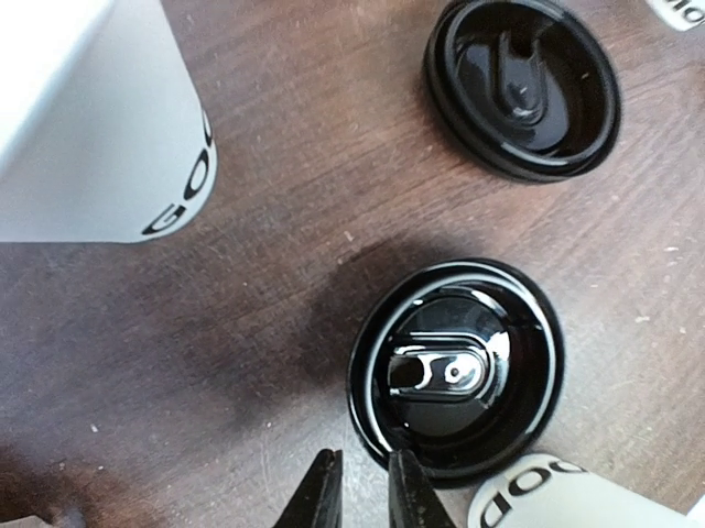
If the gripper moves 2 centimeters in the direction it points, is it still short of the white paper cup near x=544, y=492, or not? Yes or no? no
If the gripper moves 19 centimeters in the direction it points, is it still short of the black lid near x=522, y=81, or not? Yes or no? no
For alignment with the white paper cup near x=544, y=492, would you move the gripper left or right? My answer: right.
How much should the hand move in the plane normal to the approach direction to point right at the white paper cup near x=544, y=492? Move 7.0 centimeters right and 3.8 centimeters down.
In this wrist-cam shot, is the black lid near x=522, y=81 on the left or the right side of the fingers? The answer is right.
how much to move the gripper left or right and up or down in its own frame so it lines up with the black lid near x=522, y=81 Go 6.8 centimeters right and 10.7 centimeters up.
